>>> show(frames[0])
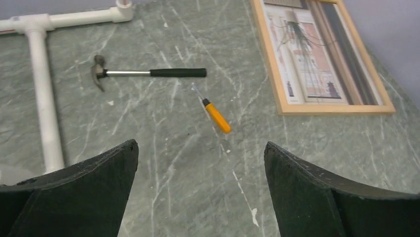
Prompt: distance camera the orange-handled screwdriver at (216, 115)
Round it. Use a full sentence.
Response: The orange-handled screwdriver at (216, 115) appears at a camera distance of 45 centimeters.

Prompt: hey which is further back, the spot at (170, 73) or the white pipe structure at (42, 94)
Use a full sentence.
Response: Out of the spot at (170, 73) and the white pipe structure at (42, 94), the one further from the camera is the spot at (170, 73).

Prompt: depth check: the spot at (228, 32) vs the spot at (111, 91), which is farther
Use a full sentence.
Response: Between the spot at (228, 32) and the spot at (111, 91), the object deeper in the scene is the spot at (228, 32).

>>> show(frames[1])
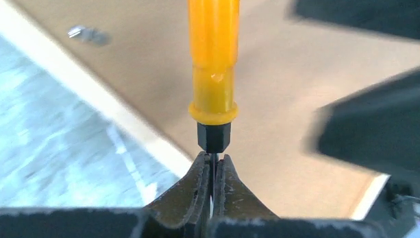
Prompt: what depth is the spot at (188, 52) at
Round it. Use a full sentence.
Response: The depth of the spot at (188, 52) is 23 centimeters.

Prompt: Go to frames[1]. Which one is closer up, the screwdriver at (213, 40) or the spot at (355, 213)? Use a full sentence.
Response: Looking at the screwdriver at (213, 40) and the spot at (355, 213), what sits nearer the lens is the screwdriver at (213, 40).

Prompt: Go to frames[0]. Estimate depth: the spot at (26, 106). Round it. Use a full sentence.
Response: The image puts the spot at (26, 106) at a depth of 40 centimeters.

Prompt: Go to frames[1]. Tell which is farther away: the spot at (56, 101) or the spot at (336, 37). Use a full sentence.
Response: Of the spot at (56, 101) and the spot at (336, 37), the one with the larger depth is the spot at (336, 37).

